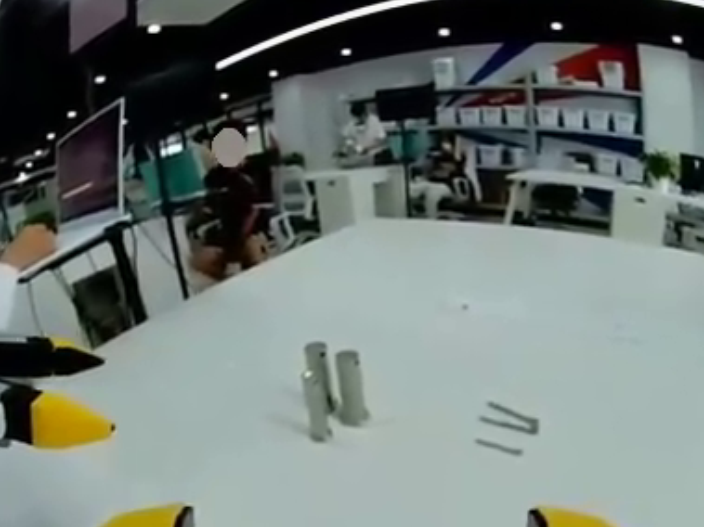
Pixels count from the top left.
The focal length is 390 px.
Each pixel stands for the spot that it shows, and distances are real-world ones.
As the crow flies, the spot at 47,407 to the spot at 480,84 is 5.8 m.
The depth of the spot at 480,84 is 5.0 m.
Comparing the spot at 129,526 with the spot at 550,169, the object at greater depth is the spot at 550,169.
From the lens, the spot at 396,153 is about 4.2 m away.
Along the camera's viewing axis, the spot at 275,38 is 4.4 m out.
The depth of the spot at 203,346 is 0.5 m.
